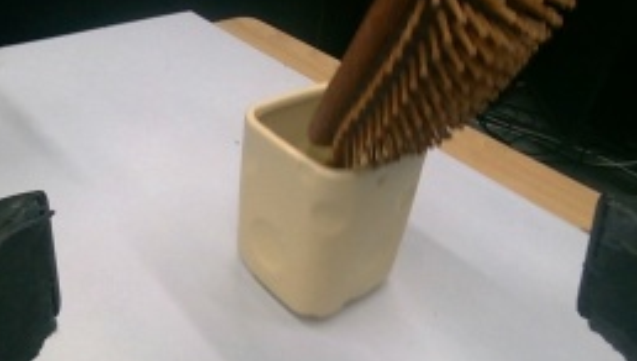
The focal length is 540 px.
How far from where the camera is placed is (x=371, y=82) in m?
0.217

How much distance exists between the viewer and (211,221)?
38.1cm

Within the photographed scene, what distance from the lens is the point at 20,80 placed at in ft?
1.662

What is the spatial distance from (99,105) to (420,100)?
0.370 metres

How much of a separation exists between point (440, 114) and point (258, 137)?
100mm

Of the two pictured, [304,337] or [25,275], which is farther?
[304,337]

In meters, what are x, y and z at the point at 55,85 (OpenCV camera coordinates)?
(-0.260, -0.094, 0.507)

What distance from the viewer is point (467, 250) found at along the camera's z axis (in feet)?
1.289

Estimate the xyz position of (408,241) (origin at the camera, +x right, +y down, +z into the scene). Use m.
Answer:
(0.063, 0.043, 0.392)

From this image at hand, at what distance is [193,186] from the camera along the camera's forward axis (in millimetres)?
410

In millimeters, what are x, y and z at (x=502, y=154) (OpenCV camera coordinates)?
(178, -26, 542)

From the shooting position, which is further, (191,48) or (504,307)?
(191,48)

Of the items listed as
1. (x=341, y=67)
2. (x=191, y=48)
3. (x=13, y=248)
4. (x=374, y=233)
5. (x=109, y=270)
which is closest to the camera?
(x=13, y=248)

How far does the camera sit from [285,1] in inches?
63.57

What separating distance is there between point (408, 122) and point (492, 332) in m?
0.174

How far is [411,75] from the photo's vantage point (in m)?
0.206

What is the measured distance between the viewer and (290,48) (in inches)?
27.34

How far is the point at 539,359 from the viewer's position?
32.3 cm

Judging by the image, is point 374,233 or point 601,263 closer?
point 601,263

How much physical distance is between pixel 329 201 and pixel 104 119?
0.959 feet

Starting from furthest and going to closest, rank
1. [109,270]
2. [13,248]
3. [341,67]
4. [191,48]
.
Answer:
[191,48] → [109,270] → [341,67] → [13,248]

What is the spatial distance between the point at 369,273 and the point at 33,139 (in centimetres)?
30.3

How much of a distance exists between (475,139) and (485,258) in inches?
7.84
